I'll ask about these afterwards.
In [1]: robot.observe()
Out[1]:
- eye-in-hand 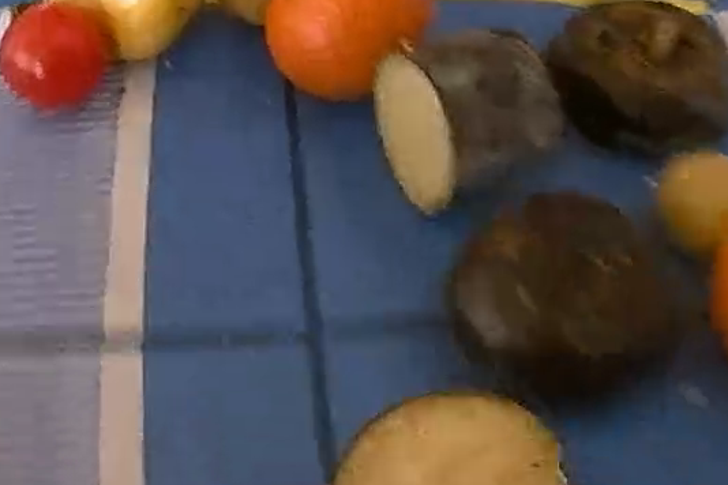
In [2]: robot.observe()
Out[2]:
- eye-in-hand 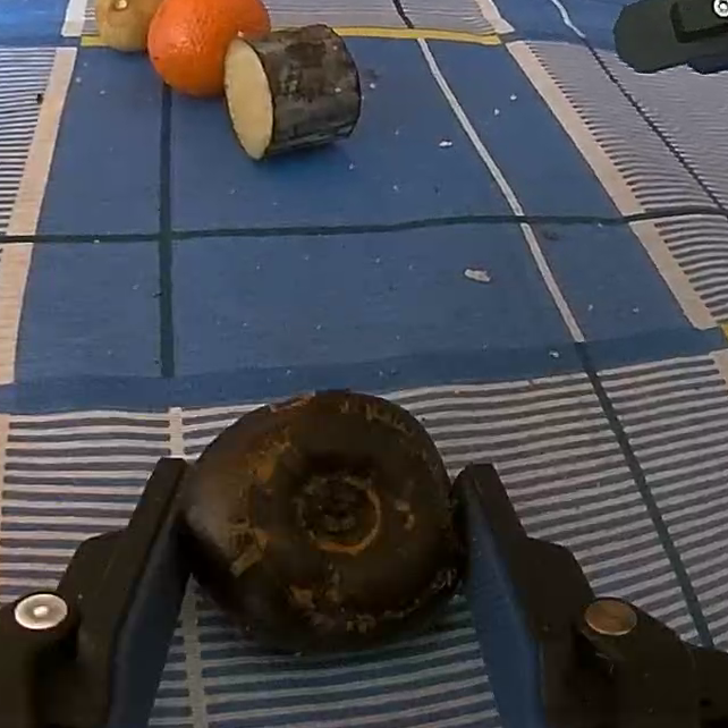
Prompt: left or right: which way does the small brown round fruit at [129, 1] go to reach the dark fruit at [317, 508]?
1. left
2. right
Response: 2

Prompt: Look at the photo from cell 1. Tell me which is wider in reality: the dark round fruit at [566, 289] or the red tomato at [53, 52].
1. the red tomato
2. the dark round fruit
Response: 2

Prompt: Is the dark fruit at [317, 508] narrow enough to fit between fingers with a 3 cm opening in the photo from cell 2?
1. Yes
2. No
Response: 2

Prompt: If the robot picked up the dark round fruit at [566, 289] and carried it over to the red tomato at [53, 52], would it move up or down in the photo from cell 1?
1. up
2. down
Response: 1

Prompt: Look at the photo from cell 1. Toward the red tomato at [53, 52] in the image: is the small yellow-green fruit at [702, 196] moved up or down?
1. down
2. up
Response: 2

